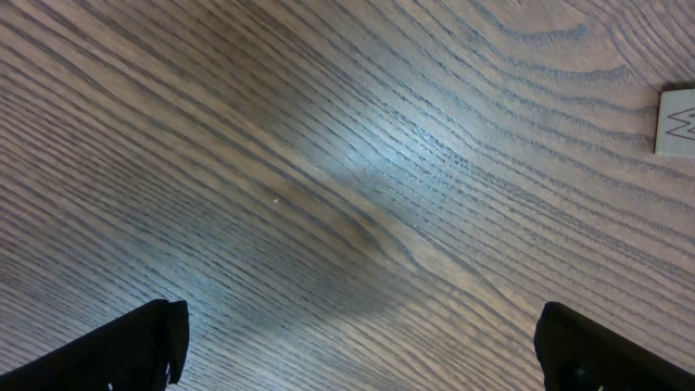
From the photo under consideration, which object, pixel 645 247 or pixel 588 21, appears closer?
pixel 588 21

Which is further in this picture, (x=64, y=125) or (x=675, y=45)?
(x=675, y=45)

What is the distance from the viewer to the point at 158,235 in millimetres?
151

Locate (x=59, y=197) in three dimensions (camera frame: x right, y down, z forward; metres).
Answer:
(-0.119, 0.000, 0.143)

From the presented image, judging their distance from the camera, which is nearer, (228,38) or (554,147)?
(228,38)

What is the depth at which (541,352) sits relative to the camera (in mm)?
92

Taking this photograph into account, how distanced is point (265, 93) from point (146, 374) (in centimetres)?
10.7

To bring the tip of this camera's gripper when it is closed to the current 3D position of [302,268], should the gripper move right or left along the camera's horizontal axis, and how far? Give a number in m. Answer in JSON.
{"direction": "left", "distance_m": 0.020}

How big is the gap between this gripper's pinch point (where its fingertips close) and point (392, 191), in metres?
0.08

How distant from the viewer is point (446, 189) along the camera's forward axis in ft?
0.54

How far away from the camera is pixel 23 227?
144mm

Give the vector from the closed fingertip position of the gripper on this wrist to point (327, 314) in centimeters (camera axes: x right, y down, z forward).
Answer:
(-0.9, 2.3, 7.3)

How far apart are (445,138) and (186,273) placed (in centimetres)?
13.1

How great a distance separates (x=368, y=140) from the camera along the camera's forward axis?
0.512 ft

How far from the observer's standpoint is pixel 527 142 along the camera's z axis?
0.17 meters

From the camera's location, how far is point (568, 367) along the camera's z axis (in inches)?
3.16

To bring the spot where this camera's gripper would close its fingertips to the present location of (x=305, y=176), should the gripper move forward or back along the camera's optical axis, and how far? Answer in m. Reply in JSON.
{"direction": "forward", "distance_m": 0.060}

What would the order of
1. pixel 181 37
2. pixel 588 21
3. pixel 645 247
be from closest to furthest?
pixel 181 37 → pixel 588 21 → pixel 645 247

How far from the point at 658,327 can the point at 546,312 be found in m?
0.17

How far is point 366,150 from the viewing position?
0.16 m

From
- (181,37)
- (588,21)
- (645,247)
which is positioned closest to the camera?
(181,37)

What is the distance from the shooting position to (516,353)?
0.616 ft

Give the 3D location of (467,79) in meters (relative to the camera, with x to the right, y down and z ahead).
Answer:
(0.053, -0.052, 0.157)

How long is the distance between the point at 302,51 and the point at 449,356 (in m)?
0.16

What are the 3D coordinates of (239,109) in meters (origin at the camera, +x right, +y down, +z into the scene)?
(-0.045, -0.036, 0.147)

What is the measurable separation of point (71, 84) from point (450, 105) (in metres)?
0.16

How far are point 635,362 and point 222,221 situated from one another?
0.14 m
